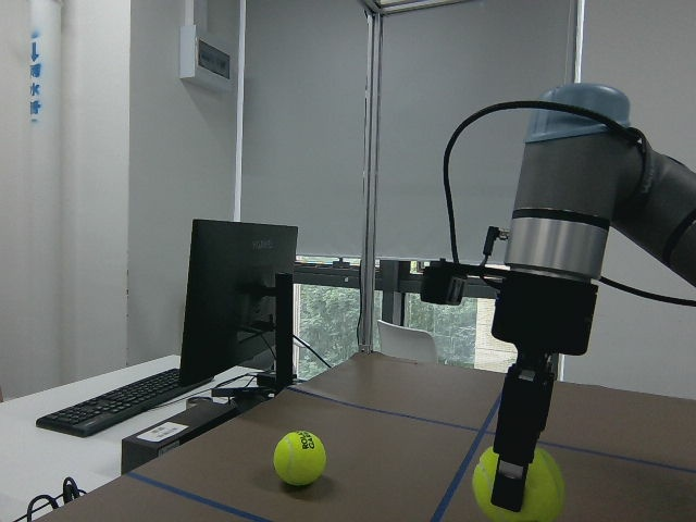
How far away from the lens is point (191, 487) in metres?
0.65

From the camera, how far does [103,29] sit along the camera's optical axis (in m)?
2.19

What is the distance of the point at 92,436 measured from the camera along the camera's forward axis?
3.395 ft

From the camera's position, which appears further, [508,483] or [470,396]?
[470,396]

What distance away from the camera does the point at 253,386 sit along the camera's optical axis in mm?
1315

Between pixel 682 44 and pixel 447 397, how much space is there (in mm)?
1908

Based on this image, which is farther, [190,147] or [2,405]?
[190,147]

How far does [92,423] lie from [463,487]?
0.79 metres

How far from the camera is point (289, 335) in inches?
45.85

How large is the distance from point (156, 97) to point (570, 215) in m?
2.29

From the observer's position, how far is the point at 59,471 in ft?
2.90

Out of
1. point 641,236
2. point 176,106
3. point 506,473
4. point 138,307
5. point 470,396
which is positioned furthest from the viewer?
point 176,106

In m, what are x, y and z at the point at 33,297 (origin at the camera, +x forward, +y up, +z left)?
(2.340, -0.160, 1.463)

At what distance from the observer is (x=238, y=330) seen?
112.3cm

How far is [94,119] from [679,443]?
2.37 metres

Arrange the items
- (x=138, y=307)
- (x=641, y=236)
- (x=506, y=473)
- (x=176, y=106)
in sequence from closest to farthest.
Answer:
(x=506, y=473) → (x=641, y=236) → (x=138, y=307) → (x=176, y=106)

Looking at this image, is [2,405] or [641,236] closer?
[641,236]

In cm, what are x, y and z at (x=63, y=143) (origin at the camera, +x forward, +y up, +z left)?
(228.6, 54.6, 129.1)

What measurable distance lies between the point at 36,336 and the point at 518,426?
256.8 centimetres

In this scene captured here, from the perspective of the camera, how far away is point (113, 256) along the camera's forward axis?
2.21 meters

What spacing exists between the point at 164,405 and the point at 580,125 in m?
1.14

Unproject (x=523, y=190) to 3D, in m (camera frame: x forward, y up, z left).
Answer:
(0.408, 0.058, -0.142)

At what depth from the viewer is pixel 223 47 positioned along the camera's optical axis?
2.63 metres
